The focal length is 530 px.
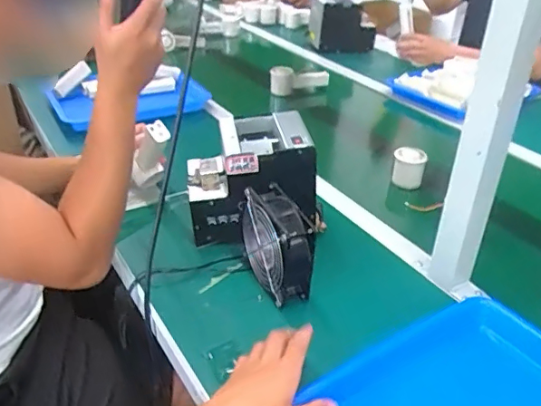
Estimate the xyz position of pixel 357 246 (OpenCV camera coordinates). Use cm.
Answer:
(12.8, 6.4, 78.3)

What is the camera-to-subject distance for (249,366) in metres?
0.526

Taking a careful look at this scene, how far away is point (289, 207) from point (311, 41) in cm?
110.4

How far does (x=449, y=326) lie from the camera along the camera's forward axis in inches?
24.59

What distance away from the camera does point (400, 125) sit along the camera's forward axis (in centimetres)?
164.0

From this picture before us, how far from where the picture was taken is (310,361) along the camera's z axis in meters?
0.626

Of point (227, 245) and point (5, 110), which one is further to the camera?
point (5, 110)

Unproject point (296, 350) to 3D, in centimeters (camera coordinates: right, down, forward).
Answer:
(2.6, 14.8, 53.0)

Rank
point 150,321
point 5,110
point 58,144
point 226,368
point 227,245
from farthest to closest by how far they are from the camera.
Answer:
point 58,144
point 5,110
point 227,245
point 150,321
point 226,368

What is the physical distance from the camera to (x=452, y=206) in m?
0.665

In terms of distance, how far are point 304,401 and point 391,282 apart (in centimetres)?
26.6

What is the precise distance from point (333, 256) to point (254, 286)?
144 mm

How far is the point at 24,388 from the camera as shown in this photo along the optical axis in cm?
84.4

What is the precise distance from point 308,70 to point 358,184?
0.646 meters

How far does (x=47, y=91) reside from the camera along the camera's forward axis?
1.154m

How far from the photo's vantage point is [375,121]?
167.7cm

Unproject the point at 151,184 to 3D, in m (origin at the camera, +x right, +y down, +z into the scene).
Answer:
(-0.201, -0.031, 0.890)

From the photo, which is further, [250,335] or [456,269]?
[456,269]

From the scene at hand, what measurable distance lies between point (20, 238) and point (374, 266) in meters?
0.465

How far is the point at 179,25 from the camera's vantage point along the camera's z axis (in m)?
2.273

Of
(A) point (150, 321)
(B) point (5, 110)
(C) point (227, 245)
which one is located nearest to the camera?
(A) point (150, 321)

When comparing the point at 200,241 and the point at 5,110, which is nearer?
the point at 200,241
